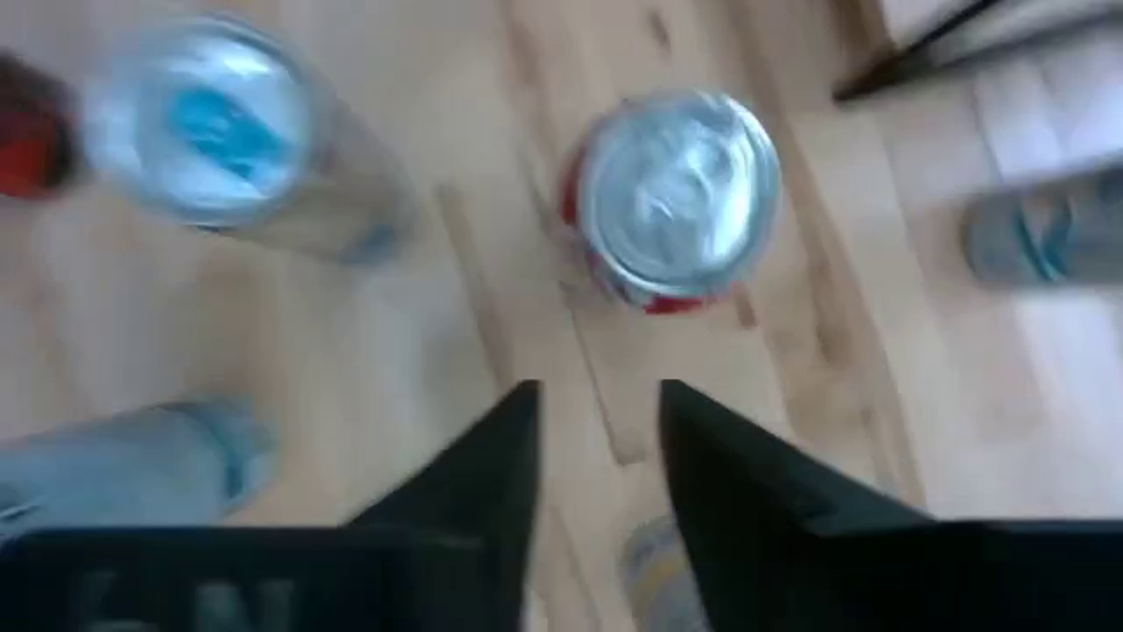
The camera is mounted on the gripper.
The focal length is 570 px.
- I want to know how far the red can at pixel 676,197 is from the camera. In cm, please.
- 15.5 centimetres
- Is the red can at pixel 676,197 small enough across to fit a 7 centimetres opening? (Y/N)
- Y
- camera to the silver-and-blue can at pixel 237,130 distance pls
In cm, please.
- 14.0 centimetres
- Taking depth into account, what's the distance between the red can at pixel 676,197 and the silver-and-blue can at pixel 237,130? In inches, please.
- 4.4 inches
